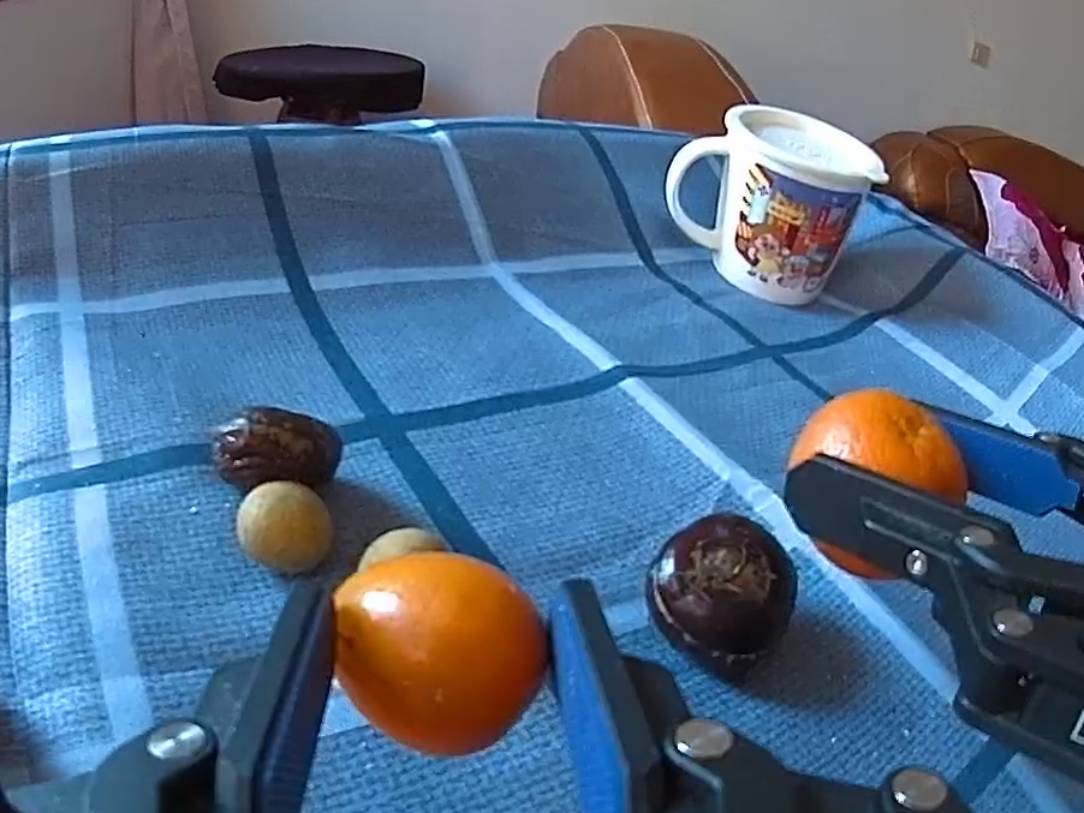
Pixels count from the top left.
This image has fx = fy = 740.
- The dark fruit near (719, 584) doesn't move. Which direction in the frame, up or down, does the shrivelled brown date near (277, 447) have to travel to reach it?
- down
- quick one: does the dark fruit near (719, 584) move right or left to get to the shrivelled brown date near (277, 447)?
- left
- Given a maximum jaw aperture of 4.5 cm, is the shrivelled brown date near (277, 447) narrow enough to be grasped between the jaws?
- yes
